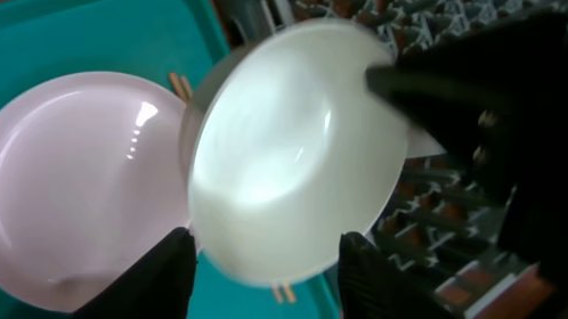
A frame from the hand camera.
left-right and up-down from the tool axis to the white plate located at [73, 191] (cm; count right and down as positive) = [-15.6, 11.4]
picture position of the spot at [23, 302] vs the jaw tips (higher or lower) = lower
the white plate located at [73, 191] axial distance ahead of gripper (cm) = 16.8
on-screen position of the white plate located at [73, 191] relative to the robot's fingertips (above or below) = above
